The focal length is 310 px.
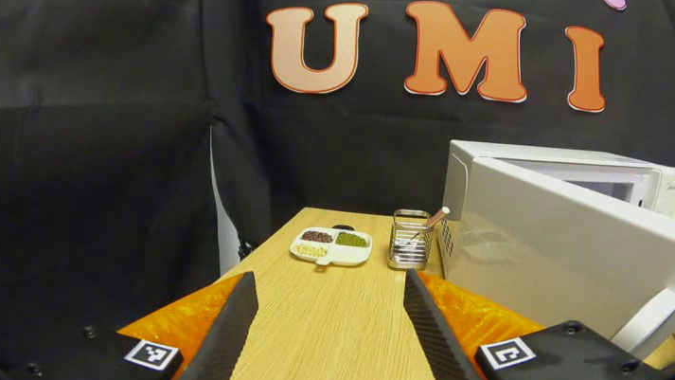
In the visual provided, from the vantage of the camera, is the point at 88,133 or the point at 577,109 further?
the point at 577,109

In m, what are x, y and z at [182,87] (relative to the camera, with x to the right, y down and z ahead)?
(-0.484, -0.347, 0.800)

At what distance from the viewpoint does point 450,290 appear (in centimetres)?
12.9

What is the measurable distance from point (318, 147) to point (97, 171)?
0.616 metres

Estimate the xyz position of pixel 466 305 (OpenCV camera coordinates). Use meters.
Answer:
(0.055, 0.058, 0.114)

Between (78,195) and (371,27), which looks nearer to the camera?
(78,195)

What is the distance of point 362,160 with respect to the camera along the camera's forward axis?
86.9cm

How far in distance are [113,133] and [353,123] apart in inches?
25.44

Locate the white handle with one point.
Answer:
[654,317]

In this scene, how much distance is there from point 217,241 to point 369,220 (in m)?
0.580

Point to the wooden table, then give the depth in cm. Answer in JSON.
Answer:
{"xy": [327, 361], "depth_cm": 30.1}

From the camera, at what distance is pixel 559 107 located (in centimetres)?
69.0

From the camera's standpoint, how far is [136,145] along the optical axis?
2.138 ft

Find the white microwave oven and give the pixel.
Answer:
[555, 182]

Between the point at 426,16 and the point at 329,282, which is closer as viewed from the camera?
the point at 329,282

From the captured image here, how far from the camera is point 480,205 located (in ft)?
1.195

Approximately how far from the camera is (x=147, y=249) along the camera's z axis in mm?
707

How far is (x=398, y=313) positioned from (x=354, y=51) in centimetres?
74.0

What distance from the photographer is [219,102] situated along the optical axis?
940mm

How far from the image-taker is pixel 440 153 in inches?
31.90
